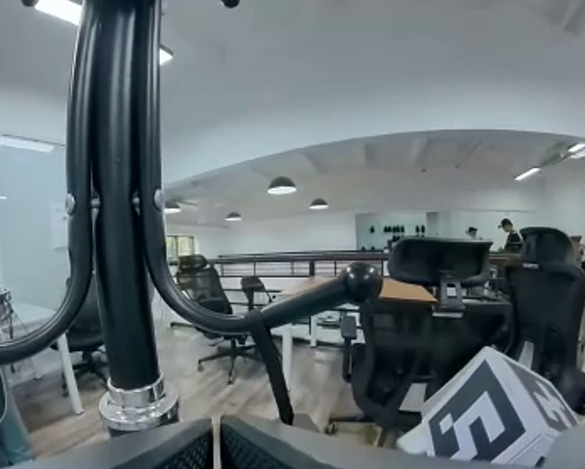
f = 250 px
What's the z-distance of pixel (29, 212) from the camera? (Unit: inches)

Roughly 64 inches

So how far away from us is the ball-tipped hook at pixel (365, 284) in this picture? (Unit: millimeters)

Roughly 124 millimeters

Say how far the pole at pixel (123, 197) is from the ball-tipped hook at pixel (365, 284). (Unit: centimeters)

Roughly 13 centimeters

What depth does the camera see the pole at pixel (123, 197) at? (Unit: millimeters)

Roughly 118 millimeters

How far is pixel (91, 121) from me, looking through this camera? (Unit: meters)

Roughly 0.11 meters

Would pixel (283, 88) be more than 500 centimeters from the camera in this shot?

No

